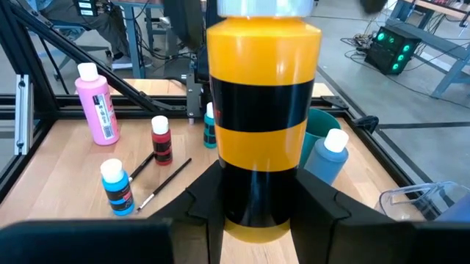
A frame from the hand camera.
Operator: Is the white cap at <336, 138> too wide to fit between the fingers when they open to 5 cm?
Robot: no
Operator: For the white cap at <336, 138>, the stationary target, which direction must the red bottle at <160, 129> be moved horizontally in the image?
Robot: right
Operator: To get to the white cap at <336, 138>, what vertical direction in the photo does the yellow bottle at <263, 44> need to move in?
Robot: down
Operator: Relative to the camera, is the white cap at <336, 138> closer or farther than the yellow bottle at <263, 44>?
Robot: farther
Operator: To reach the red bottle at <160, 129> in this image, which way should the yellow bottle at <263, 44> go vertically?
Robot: down
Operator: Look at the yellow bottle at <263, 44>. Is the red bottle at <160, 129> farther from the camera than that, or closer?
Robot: farther
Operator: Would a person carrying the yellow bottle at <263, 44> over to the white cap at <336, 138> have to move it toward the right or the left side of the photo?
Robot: right
